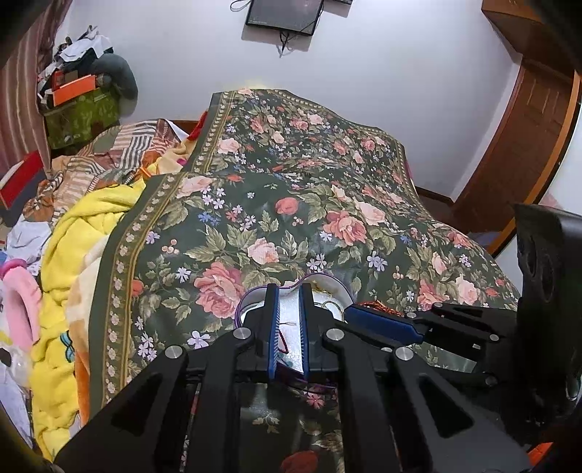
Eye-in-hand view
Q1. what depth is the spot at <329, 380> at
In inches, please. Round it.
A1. 3 in

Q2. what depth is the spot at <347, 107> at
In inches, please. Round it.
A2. 52 in

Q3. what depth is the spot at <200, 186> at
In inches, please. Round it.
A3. 11 in

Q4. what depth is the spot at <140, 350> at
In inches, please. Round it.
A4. 6 in

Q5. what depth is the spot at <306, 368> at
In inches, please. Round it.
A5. 3 in

